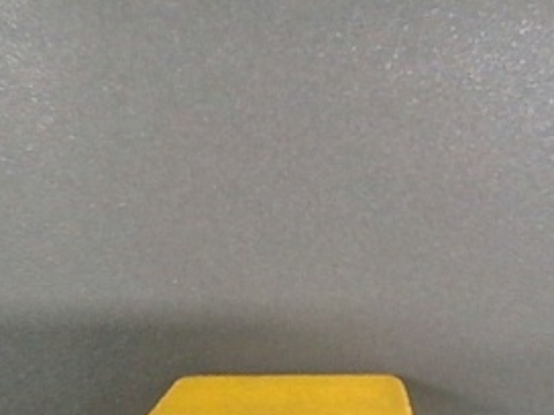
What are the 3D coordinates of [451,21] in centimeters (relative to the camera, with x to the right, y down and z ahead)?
(3.7, -3.9, 16.6)

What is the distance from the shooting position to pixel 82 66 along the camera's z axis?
0.172 metres

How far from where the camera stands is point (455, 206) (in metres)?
0.166

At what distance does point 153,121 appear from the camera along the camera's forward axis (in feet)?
0.560

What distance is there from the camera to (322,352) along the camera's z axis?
0.169m

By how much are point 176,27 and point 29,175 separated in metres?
0.045

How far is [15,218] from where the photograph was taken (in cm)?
17.3

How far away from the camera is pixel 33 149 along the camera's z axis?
0.173 m

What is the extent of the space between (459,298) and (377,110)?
44mm

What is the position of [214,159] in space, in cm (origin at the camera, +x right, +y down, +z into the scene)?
(-1.3, -1.0, 17.0)

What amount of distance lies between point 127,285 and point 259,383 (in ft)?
0.120

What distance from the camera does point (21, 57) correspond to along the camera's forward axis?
17.3 centimetres

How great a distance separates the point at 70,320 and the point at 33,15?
0.066m

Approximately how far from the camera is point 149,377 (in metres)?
0.172

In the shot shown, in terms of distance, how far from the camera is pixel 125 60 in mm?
171

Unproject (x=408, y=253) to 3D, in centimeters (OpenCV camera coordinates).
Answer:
(2.8, 1.0, 16.7)

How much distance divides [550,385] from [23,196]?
12.1cm

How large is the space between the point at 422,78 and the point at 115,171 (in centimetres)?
6.8
